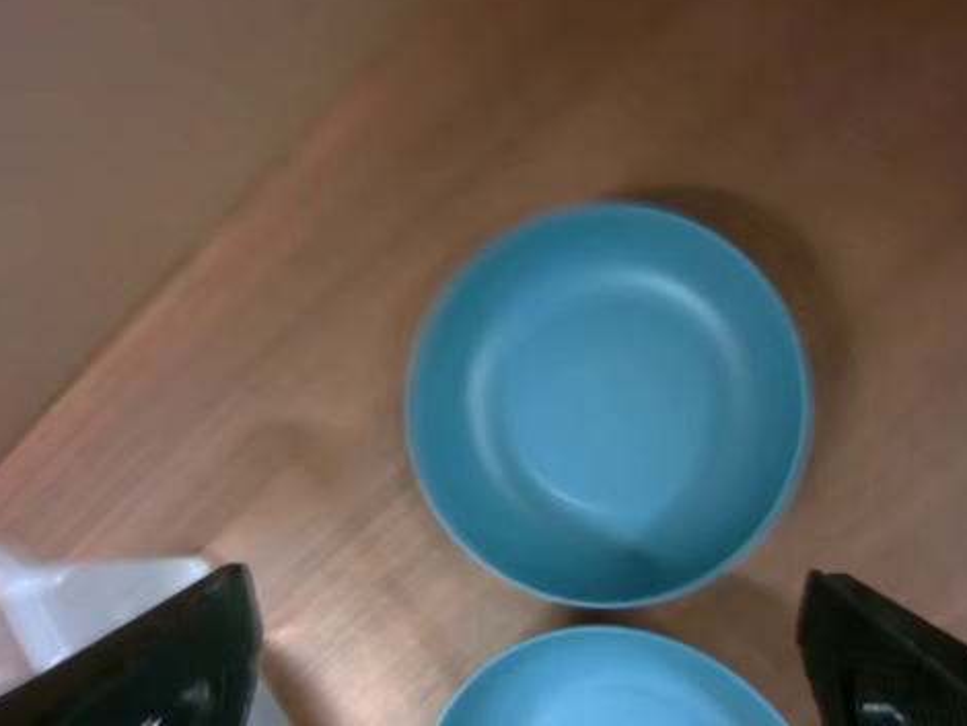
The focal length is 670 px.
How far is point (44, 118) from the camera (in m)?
0.335
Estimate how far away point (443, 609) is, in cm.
38.5
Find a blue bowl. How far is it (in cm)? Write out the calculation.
Position in the image: (607, 400)
Edge pixels: (467, 549), (751, 265)
Size in pixels = √((751 − 467)² + (549 − 265)²) = 402 px
Physical size ≈ 20.4 cm
Depth = focal length × physical size ÷ size in pixels = 670 × 20.4 ÷ 402 = 34.0 cm
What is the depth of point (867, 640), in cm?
7.7
